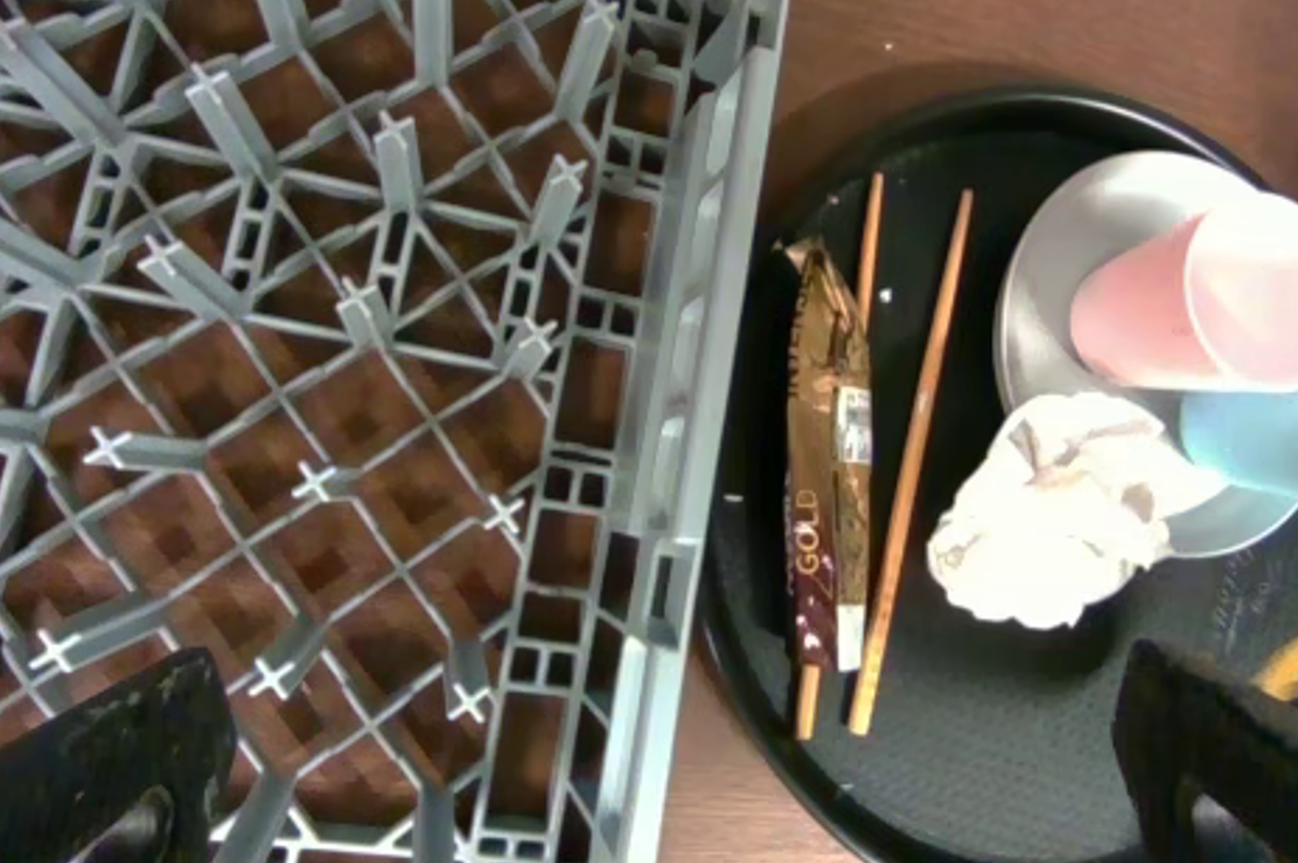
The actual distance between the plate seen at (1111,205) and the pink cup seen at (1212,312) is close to 95 mm.
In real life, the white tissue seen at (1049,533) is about 105 mm long.
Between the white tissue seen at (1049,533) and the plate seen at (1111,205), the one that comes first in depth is the white tissue.
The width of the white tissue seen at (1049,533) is 74 mm.
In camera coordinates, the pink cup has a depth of 338 mm.
